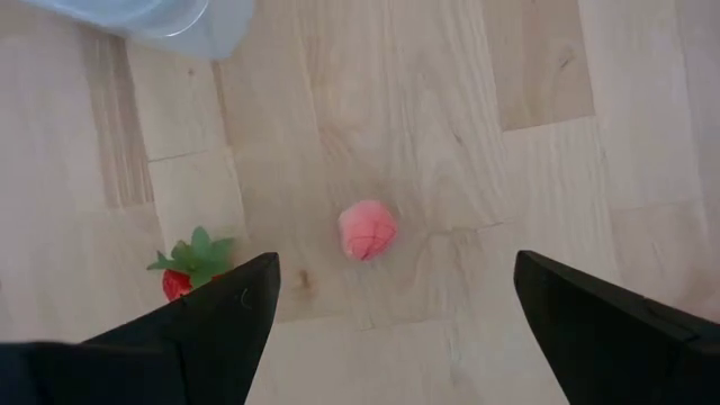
Seen from the camera, does reaching the pink ball from its left put the hand between the strawberry @ (189,268) and the pink ball?

yes

After a 90-degree clockwise rotation of the image, is the strawberry @ (189,268) positioned above or below the pink ball?

above

